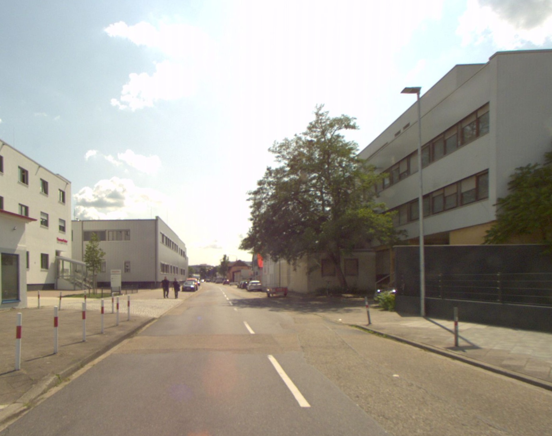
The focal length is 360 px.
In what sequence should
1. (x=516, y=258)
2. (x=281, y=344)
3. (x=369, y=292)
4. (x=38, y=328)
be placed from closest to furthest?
(x=281, y=344) → (x=38, y=328) → (x=516, y=258) → (x=369, y=292)

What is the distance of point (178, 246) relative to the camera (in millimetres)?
76197

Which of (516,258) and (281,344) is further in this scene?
(516,258)

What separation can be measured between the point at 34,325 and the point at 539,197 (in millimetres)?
21395

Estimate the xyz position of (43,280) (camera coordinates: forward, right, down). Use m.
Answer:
(34.46, -24.82, 6.35)

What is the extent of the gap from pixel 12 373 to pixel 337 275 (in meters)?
30.2

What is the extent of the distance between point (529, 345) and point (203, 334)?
801 cm

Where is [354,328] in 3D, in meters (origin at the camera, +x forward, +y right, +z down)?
(12.12, 2.49, 3.68)

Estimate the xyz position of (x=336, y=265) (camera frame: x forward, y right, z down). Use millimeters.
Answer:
(31707, 4795, 4130)

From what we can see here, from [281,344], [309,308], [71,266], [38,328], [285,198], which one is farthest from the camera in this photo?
[71,266]

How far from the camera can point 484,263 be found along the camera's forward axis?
17.1m

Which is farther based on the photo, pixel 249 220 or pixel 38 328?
pixel 249 220

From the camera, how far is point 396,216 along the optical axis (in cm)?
3110

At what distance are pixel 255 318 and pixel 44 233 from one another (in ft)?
105

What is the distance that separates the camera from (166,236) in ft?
198

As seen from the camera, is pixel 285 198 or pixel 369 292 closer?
pixel 285 198

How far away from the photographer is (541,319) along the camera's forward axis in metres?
10.2

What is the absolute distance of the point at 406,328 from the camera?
11.8m

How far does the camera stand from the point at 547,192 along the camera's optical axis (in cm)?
1795

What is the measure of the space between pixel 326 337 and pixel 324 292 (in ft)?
67.7

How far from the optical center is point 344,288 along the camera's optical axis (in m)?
31.2

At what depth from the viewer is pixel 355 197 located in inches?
1097

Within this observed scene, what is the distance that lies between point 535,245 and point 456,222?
157 inches
